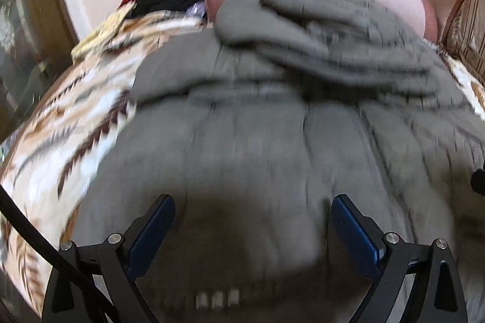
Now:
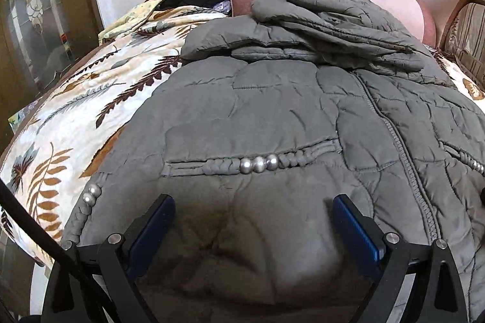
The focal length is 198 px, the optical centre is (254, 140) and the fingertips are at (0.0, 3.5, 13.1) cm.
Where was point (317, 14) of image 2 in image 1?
[304, 29]
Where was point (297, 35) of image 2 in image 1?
[276, 65]
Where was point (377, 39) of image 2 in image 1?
[391, 66]
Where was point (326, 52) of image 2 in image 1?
[318, 84]
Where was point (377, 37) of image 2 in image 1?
[390, 62]
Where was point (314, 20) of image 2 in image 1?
[300, 43]
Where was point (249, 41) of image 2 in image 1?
[208, 80]
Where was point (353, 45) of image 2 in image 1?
[357, 78]
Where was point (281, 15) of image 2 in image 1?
[251, 37]
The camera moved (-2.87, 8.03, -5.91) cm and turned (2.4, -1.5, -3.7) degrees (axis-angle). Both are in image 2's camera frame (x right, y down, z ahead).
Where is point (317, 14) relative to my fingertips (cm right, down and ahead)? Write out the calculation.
Same point in image 1: (304, 29)
Lens distortion: too large to triangulate
Estimated depth ≈ 24.5 cm
Right of the camera ≈ 9.5 cm
Down from the camera ≈ -19.0 cm
Offset = (right, down, depth) - fingertips = (9.5, -19.0, 24.5) - (0.0, 3.5, 13.1) = (9.5, -22.5, 11.4) cm
Between the fingers? no
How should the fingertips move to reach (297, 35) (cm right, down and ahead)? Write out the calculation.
Same point in image 1: (276, 65)
Lens distortion: too large to triangulate
Estimated depth ≈ 23.3 cm
Right of the camera ≈ 5.8 cm
Down from the camera ≈ -13.9 cm
Offset = (right, down, depth) - fingertips = (5.8, -13.9, 23.3) - (0.0, 3.5, 13.1) = (5.8, -17.4, 10.2) cm
Between the fingers? no
